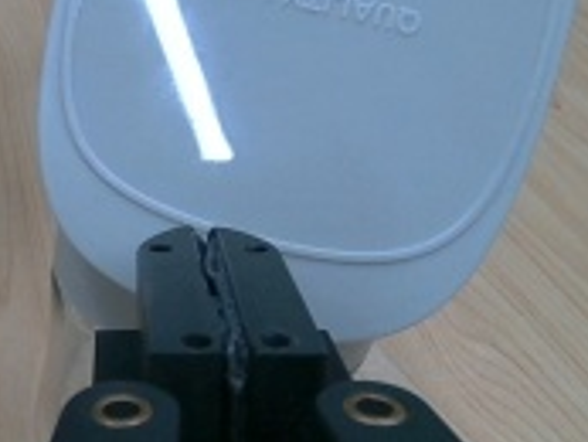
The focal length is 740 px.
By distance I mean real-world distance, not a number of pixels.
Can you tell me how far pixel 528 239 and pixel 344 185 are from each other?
0.202 m

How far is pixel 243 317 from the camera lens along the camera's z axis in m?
0.085

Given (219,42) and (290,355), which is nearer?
(290,355)

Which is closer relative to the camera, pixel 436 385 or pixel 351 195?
pixel 351 195

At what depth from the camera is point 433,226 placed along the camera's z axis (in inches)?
5.98

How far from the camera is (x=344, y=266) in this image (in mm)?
140

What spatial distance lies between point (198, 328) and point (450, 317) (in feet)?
0.685

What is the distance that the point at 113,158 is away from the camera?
136 mm

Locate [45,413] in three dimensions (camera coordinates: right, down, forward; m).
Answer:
(-0.071, 0.055, 0.201)

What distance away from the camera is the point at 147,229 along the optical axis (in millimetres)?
136

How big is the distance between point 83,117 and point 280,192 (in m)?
0.040

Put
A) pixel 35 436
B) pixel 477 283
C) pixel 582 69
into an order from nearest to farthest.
pixel 35 436, pixel 477 283, pixel 582 69

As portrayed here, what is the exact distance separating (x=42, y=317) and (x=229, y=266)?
0.489 ft

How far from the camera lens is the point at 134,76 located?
135 mm

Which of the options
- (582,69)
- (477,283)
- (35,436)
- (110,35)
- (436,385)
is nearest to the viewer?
(110,35)

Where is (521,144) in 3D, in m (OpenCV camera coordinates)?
(0.042, -0.015, 0.155)

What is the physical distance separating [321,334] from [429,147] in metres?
0.078

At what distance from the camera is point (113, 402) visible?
70 millimetres

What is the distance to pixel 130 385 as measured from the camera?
0.073 meters

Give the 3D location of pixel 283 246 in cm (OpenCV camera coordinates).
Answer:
(-0.3, 0.5, 13.8)

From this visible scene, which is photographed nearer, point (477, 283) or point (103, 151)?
point (103, 151)

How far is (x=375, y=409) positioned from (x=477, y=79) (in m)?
0.096

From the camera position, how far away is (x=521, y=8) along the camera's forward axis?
15.6 centimetres
